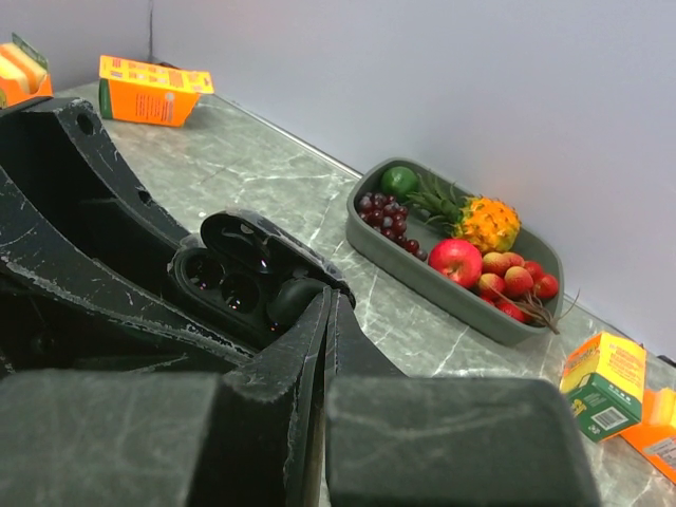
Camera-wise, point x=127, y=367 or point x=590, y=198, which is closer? point x=127, y=367
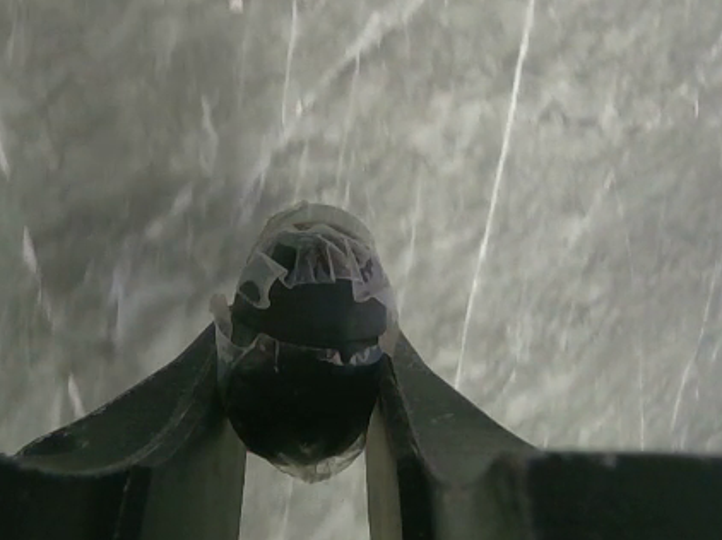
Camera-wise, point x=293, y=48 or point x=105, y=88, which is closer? point x=105, y=88
